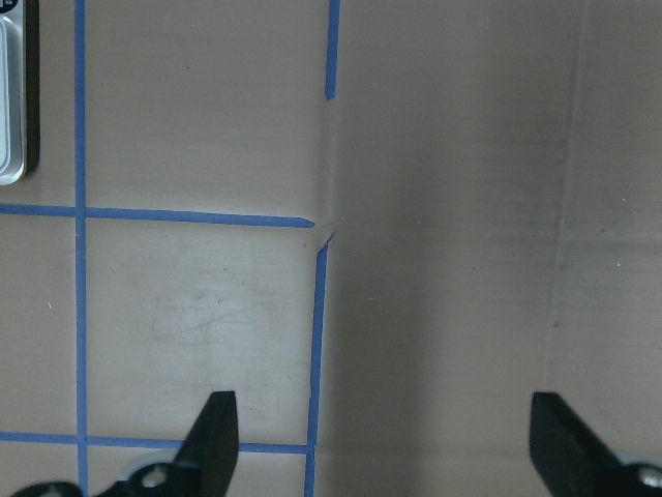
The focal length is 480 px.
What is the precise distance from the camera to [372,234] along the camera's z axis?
476 mm

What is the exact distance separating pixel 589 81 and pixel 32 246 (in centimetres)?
56.0

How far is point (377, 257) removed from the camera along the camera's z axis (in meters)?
0.479

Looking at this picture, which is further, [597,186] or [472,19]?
[597,186]

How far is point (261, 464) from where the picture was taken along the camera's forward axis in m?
0.504

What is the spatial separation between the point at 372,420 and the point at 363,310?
119 mm

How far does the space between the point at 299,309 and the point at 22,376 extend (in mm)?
288

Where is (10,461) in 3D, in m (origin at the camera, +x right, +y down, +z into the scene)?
(-0.342, 0.223, 0.499)

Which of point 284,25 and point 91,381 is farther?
point 91,381

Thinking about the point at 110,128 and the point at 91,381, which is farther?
the point at 91,381

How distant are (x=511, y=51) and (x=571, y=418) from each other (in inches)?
16.48

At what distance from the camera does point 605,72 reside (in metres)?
0.461

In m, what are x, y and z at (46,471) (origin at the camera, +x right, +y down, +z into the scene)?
(-0.306, 0.234, 0.502)

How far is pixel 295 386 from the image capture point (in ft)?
1.622

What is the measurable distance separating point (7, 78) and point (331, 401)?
1.385 feet

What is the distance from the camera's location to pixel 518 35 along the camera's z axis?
1.486ft

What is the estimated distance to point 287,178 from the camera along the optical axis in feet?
1.529

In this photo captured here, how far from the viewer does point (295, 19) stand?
44.5cm

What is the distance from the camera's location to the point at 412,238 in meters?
0.478

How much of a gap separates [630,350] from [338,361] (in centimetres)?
31.1

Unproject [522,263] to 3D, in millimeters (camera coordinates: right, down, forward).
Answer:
(185, 17, 488)
